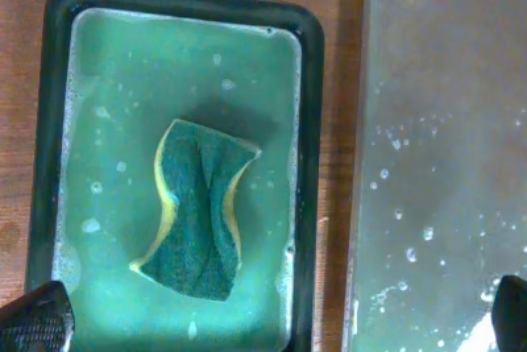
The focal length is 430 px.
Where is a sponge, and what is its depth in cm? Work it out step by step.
Position in the image: (198, 210)
Endpoints: (179, 293), (216, 131)
Size in the image = √((216 − 179)² + (293 − 131)²) = 166 px
Real size ≈ 11.7 cm
Distance from the camera = focal length × real size / size in the image = 430 × 11.7 / 166 = 30.3 cm
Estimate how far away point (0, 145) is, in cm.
29.9
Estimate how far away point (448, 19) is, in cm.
39.4
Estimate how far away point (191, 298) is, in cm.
31.8
